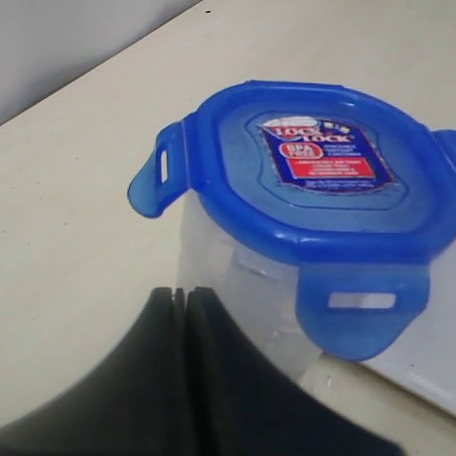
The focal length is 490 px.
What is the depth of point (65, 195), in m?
0.367
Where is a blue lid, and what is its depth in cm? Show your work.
Location: (320, 175)
Edge pixels: (207, 101), (428, 264)
Size in pixels = √((428 − 207)² + (264 − 101)²) = 275 px
Actual size ≈ 8.7 cm
Depth = focal length × actual size / size in pixels = 490 × 8.7 / 275 = 15.5 cm
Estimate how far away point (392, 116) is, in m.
0.175
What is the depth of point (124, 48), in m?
0.530
